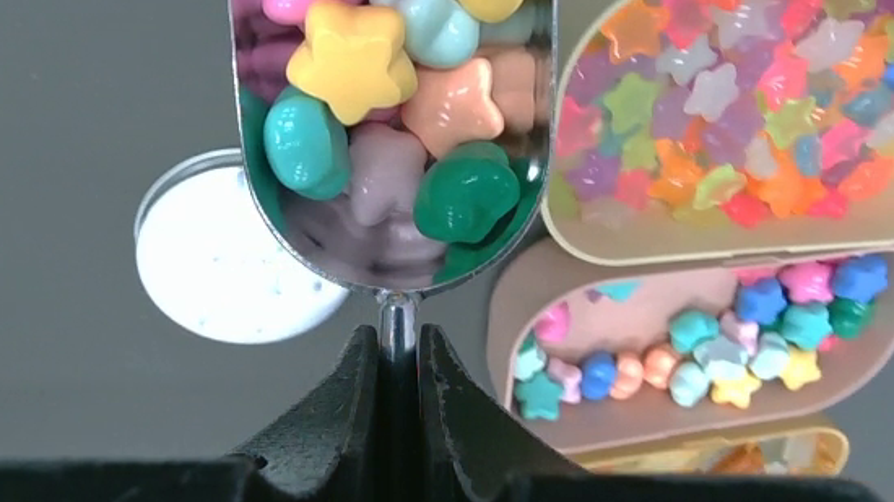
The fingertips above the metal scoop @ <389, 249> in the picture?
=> no
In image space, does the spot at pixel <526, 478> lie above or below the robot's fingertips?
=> below
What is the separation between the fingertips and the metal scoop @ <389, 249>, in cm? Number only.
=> 3.0
